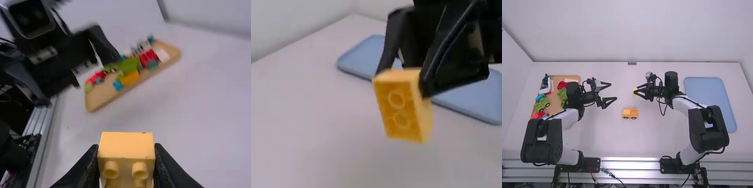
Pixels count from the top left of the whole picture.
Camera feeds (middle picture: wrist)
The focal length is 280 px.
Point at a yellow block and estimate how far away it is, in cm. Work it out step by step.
Pixel: (403, 105)
Opposite edges: (395, 69), (414, 141)
Size in the image = √((414 - 395)² + (141 - 69)²) = 74 px
Real size ≈ 5.0 cm
Distance = focal length × real size / size in the image = 280 × 5.0 / 74 = 18.9 cm
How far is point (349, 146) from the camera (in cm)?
42.2
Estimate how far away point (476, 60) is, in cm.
21.5
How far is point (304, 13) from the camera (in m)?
0.736
